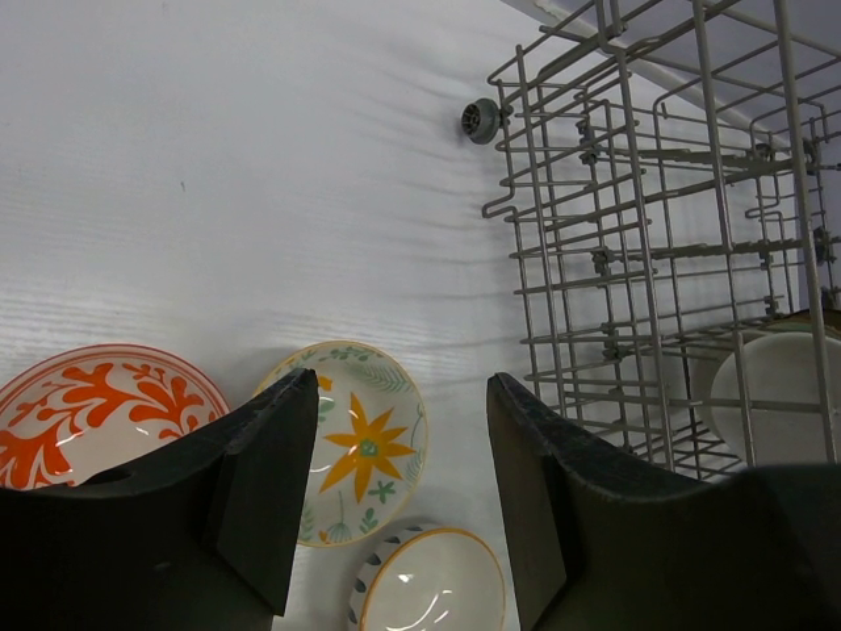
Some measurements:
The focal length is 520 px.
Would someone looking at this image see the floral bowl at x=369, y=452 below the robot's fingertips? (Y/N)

Y

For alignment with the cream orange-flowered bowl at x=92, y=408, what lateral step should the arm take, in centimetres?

left by 17.2cm

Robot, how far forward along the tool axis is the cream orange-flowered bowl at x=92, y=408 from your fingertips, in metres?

0.055m

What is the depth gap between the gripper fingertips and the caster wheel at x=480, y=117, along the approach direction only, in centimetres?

30.7cm

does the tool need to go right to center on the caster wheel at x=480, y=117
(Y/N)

Y

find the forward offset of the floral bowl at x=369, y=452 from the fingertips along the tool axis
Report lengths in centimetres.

7.3cm

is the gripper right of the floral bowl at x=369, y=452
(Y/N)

Y

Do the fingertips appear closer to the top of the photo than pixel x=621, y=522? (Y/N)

Y

